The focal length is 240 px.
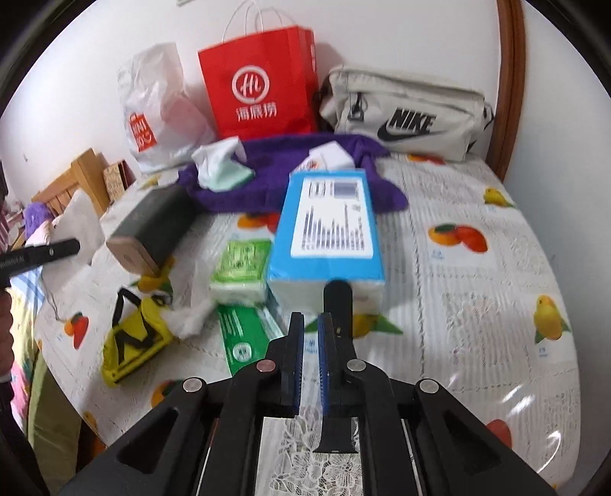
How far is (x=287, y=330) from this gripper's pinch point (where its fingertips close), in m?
0.076

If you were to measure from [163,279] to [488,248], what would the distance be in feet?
1.358

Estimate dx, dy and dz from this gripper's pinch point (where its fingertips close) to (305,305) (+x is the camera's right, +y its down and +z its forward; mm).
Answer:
(-5, 2, 66)

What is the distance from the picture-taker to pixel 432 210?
0.960 feet

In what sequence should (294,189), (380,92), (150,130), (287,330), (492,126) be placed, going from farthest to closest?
(492,126) → (150,130) → (380,92) → (294,189) → (287,330)

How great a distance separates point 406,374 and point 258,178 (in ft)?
1.168

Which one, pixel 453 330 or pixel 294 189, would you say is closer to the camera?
pixel 453 330

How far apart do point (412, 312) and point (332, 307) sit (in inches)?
3.60

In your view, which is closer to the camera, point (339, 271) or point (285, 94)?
point (339, 271)

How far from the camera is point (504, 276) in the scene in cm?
20.8

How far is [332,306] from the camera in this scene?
156 mm

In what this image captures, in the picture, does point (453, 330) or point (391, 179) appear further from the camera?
point (391, 179)

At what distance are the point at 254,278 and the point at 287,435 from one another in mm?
136

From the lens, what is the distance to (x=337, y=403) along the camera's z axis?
0.066 meters

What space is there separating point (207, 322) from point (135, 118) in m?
0.514

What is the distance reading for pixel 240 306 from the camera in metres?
0.211

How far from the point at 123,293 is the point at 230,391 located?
222 millimetres

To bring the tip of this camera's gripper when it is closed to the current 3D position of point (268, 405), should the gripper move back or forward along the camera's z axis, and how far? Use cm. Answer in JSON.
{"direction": "back", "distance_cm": 6.3}

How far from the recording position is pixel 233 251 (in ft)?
0.765

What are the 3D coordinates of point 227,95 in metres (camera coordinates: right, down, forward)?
(-0.181, -0.358, 0.396)

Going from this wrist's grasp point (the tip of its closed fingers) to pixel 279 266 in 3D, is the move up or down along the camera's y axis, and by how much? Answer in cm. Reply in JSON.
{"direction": "up", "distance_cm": 3.2}

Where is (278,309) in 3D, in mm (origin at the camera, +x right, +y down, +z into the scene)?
(-31, 47, 218)

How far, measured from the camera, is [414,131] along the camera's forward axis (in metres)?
0.370

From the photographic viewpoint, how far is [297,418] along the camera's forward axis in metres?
0.148

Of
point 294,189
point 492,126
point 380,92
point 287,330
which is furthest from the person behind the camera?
point 492,126

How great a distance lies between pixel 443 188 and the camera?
33.1 centimetres

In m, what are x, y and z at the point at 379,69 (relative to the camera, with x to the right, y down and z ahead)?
(0.134, -0.371, 0.331)
